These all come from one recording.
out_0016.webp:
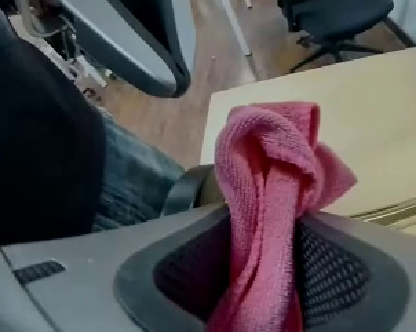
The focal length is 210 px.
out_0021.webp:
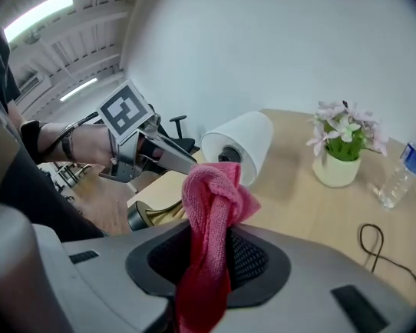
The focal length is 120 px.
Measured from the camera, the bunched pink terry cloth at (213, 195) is 0.099 m away.
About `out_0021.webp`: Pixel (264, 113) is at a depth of 0.685 m.
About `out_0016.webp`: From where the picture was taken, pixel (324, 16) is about 0.732 m away.
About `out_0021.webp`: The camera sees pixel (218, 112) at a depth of 1.151 m.
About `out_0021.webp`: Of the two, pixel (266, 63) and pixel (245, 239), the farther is pixel (266, 63).
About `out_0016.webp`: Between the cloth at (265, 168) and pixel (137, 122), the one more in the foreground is the cloth at (265, 168).
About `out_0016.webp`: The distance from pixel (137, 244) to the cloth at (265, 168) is 0.062 m.
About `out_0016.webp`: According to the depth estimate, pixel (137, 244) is 0.077 m from the camera.
